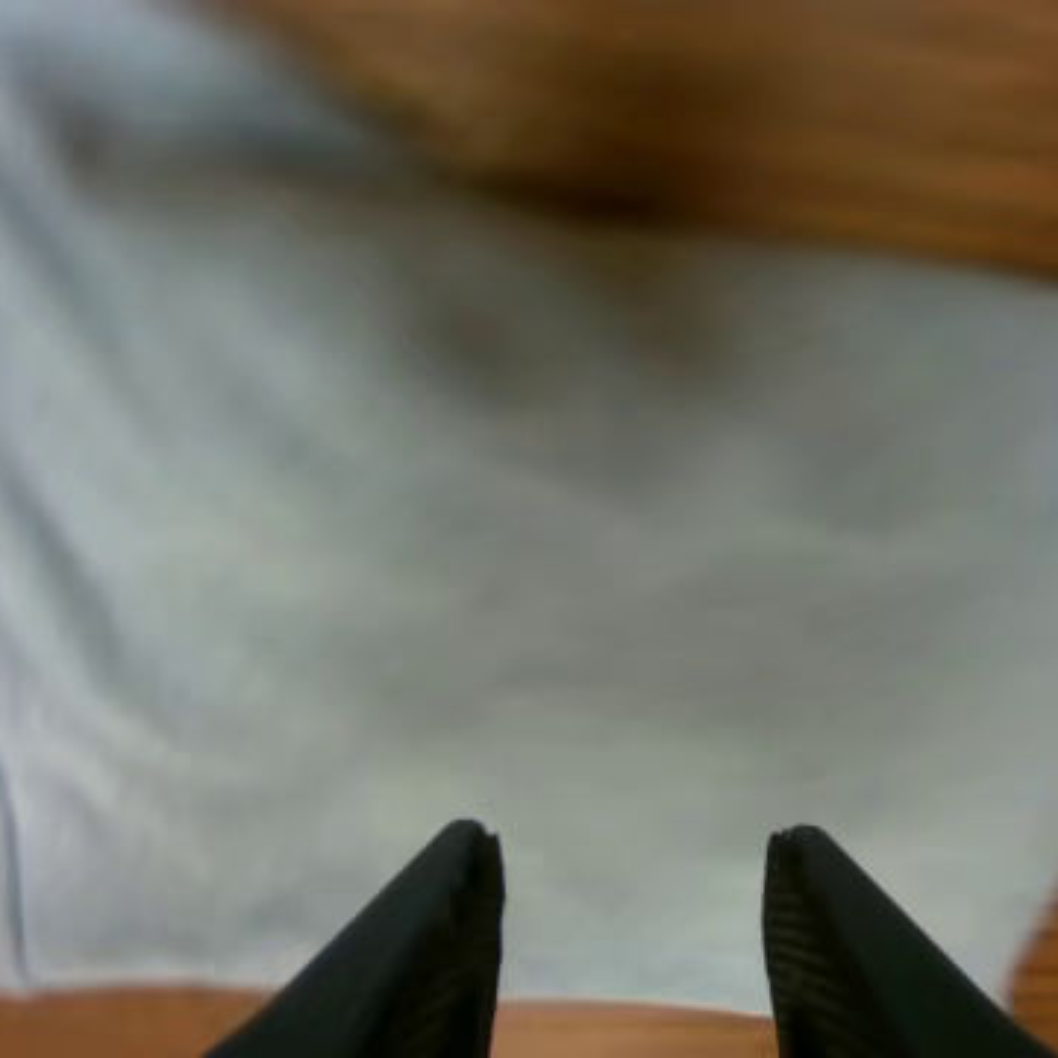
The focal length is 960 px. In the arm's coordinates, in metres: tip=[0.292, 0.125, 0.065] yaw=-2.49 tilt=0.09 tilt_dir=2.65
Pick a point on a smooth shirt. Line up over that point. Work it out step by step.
Smooth shirt: pixel (521, 504)
Going straight down, the gripper lands at: (615, 515)
Gap right in the image ≈ -0.016 m
Gap up in the image ≈ 0.002 m
Image right, in the arm's axes = (cos(yaw), sin(yaw)) = (cos(-2.49), sin(-2.49)) = (-0.795, -0.606)
Image up, in the arm's axes = (-sin(yaw), cos(yaw)) = (0.606, -0.795)
Move = gap right × image right + gap up × image up = -0.016 × (-0.795, -0.606) + 0.002 × (0.606, -0.795) = (0.014, 0.008) m
Goal = tip + move = (0.292, 0.125) + (0.014, 0.008) = (0.306, 0.133) m
Distance to move = √(0.014² + 0.008²) = 0.016 m
Lined up before moving (within 0.02 m)? 0.016 < 0.02, so yes
